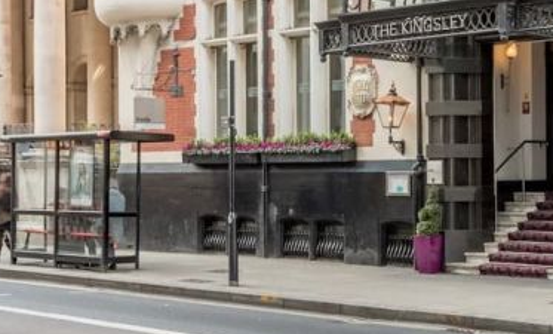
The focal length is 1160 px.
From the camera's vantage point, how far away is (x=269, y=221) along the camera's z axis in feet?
76.0

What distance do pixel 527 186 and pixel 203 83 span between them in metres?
7.82

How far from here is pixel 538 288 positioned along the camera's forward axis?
16669 mm

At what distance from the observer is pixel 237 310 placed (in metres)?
16.1

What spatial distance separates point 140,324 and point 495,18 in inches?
256

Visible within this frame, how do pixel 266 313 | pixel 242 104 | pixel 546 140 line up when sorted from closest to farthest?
pixel 266 313, pixel 546 140, pixel 242 104

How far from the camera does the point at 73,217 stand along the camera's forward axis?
21.4m

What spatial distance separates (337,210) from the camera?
71.5 feet

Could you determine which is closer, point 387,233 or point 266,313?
point 266,313

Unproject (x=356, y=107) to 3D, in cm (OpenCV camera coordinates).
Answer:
(149, -110, 2150)

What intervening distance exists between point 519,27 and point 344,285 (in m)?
4.72

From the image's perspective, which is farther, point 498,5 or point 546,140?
point 546,140

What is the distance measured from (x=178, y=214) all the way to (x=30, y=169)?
12.7 feet

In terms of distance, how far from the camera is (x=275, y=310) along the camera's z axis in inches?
635

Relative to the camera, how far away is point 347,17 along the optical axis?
18.5 meters

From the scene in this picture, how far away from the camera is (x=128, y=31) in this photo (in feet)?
84.9

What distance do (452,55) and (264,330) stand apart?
7398 mm

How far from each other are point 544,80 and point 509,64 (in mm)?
748

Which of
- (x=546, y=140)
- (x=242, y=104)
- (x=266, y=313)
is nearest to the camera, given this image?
(x=266, y=313)

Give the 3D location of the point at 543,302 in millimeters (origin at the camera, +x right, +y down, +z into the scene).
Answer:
(3495, 1767, 15141)

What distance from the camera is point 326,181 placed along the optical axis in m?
22.0

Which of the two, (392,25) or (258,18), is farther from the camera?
(258,18)

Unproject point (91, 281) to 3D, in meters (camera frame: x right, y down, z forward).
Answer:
(-3.12, 1.92, 19.87)
